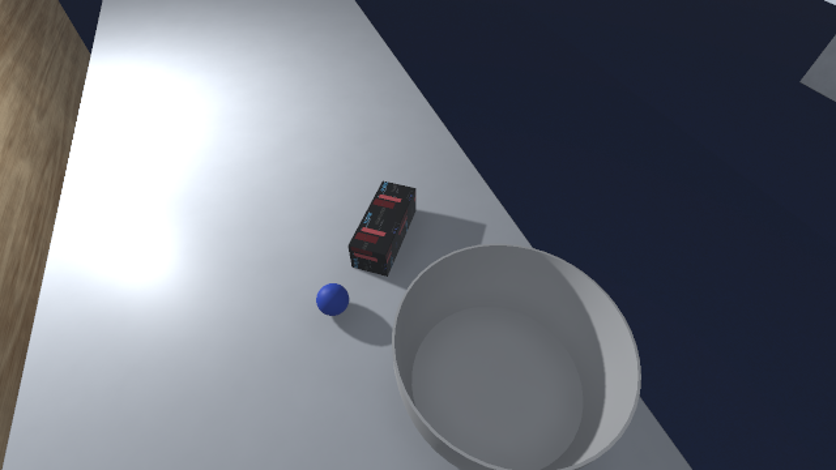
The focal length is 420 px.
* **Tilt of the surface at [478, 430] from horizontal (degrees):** 0
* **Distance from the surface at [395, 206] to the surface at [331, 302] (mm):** 161
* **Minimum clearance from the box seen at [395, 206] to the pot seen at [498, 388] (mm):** 81
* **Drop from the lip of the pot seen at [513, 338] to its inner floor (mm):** 103
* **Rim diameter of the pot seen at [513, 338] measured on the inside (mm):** 220
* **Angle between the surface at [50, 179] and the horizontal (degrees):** 90
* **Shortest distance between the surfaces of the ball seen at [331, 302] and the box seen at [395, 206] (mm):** 44
